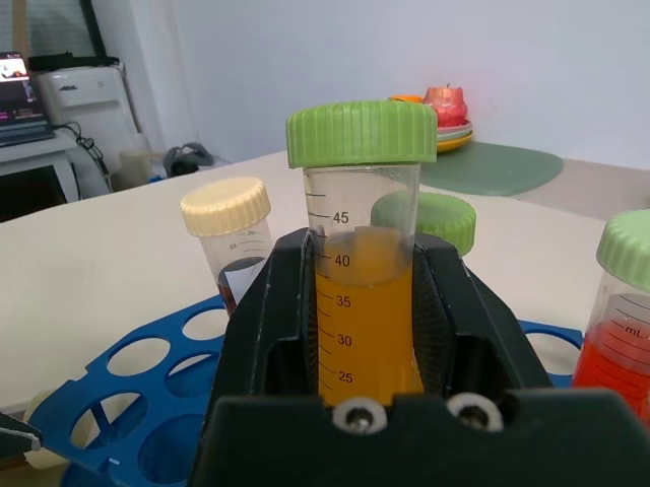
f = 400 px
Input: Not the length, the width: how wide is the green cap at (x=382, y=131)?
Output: Around 11 millimetres across.
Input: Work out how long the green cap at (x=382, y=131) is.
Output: Probably 31 millimetres.
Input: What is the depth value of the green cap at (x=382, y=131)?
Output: 74 millimetres.
